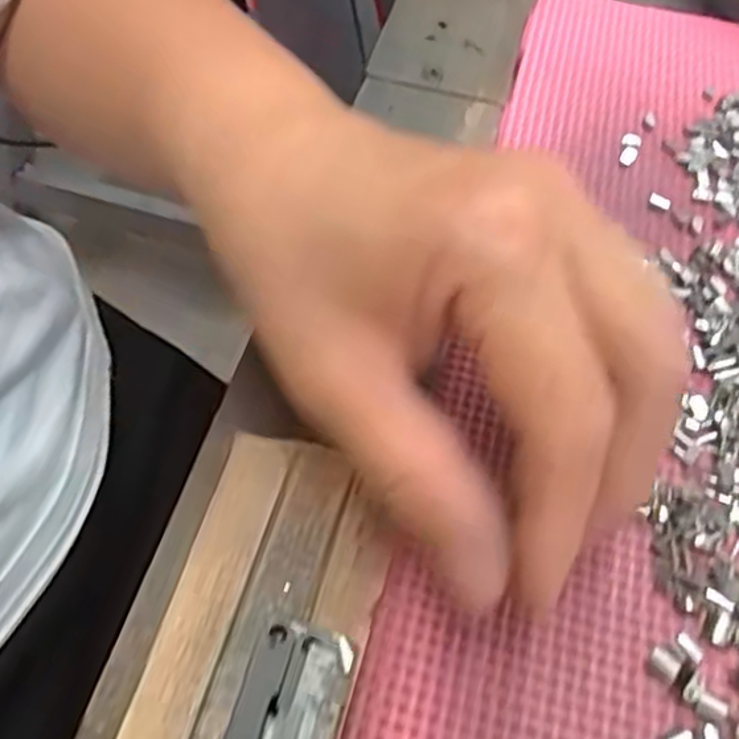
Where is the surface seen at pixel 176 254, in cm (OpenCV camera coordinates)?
(-24.4, -15.1, 99.9)

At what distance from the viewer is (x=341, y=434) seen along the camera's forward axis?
172 millimetres

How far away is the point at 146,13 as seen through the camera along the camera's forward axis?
238 mm

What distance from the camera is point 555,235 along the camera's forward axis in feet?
0.50

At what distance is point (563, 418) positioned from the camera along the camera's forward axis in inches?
6.07

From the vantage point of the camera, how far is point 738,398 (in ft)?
0.75

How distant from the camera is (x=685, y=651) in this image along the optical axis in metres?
0.20

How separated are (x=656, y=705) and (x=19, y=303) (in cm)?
24.3

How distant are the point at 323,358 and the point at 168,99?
9.9 cm

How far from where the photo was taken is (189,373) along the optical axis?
17.87 inches

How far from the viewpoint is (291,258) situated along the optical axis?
0.544 ft

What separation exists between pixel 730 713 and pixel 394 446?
10.3 centimetres

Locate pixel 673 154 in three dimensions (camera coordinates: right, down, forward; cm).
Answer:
(10.9, -7.7, 27.2)

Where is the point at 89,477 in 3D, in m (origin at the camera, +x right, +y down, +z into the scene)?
(-0.108, 0.038, 0.323)

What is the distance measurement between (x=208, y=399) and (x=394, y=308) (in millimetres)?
302

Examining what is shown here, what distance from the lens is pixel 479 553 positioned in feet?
0.56

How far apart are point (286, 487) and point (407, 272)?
99 millimetres
